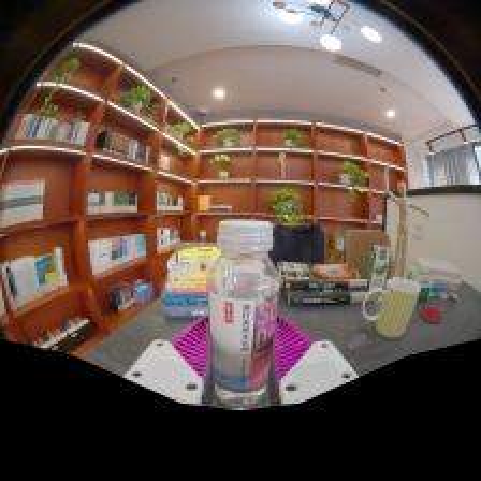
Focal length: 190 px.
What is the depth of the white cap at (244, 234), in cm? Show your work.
True size ≈ 1.7 cm
Opposite edges: (244, 220), (244, 252)
Apparent size = 252 - 220 = 32 px
Depth = focal length × true size / apparent size = 190 × 1.7 / 32 = 10.1 cm
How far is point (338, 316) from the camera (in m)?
0.329
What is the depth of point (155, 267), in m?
1.831
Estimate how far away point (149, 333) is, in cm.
25.8
